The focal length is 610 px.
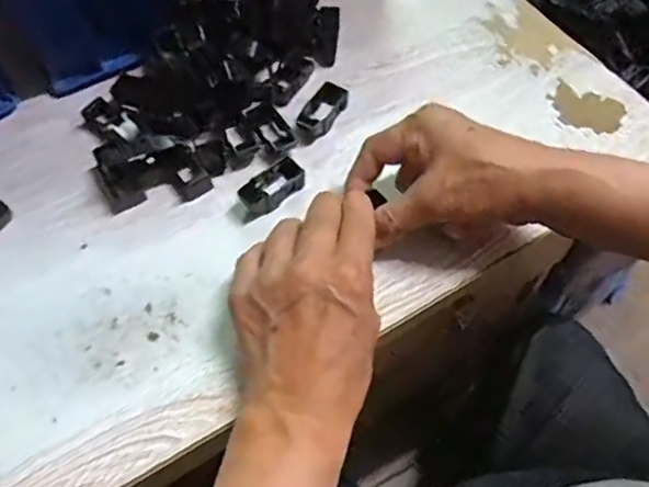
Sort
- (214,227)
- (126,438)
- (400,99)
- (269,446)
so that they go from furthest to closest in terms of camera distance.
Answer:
1. (400,99)
2. (214,227)
3. (126,438)
4. (269,446)

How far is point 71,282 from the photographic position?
0.416 meters

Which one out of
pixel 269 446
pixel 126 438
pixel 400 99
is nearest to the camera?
pixel 269 446

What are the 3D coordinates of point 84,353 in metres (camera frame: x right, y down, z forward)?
(-0.154, 0.071, 0.393)

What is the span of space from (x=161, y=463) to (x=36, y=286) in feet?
0.495

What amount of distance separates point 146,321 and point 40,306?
72 mm

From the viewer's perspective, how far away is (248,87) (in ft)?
1.531

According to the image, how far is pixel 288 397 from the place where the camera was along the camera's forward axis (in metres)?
0.331

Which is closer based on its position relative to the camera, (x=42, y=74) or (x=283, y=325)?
(x=283, y=325)

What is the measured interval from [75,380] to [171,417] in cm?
6.8

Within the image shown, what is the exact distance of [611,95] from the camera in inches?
19.02

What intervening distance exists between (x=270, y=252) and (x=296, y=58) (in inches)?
8.06

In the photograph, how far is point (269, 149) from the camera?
467 millimetres

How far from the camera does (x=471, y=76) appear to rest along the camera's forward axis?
0.508 m

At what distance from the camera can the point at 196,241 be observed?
0.433 m

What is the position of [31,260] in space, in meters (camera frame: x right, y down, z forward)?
(-0.203, 0.012, 0.422)

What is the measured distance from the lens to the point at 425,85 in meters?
0.501

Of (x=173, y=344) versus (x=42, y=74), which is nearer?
(x=173, y=344)

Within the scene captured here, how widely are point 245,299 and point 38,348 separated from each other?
0.148 meters

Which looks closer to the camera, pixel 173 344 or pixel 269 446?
pixel 269 446

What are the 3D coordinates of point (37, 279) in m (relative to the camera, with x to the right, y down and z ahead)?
(-0.195, 0.024, 0.416)

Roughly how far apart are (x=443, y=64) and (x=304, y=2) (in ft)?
0.415

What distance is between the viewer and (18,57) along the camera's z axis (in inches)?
19.23
